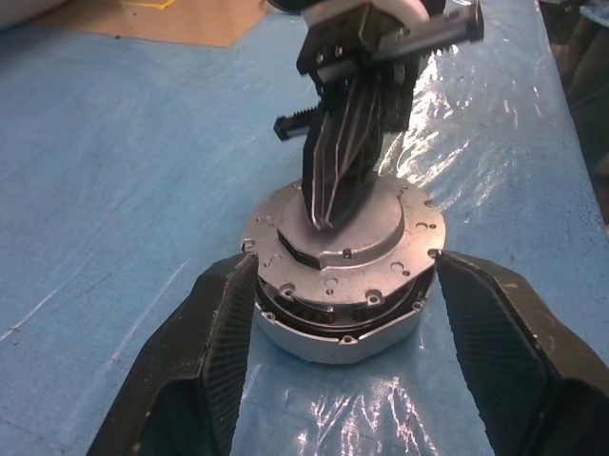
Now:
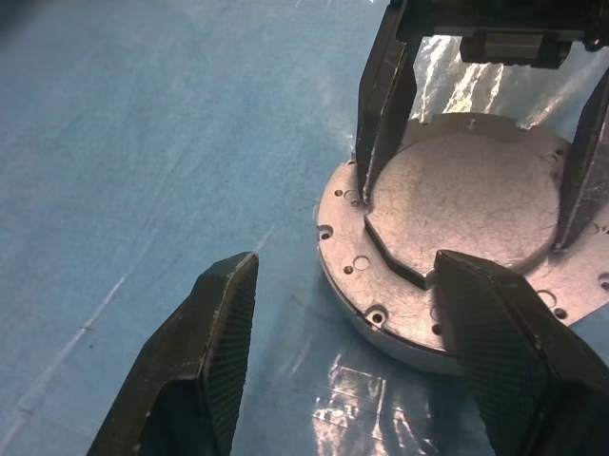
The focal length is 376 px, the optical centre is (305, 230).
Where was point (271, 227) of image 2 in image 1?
[188, 258]
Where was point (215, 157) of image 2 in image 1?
[153, 200]
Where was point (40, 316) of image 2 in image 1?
out of view
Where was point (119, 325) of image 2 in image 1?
[45, 328]
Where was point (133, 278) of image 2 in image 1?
[65, 291]
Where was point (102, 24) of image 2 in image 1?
[76, 81]
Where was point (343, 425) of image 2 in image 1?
hidden
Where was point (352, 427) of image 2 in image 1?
hidden
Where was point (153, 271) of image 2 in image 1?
[84, 286]
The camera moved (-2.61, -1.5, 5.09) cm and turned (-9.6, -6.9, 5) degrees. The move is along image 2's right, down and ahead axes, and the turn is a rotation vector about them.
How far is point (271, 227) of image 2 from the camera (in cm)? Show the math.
Match in image 1: (188, 258)
Lens distortion: small
With the camera's turn undone = (188, 258) rotated by (9.6, 6.9, -5) degrees = (236, 203)
Parallax in x = 236 − 271 = -35 px
Pixels from centre = 236 − 305 = -69 px
Depth = (focal length × move right − pixels from centre × move ahead) / parallax = (376 × (-2.61) − (-69) × 5.09) / (-35) = (-981.36 − (-351.21)) / (-35) = -630.15 / (-35) = 18.0 cm
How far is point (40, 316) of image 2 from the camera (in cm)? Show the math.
Match in image 1: out of view, so can't triangulate
Depth ≈ 18.1 cm
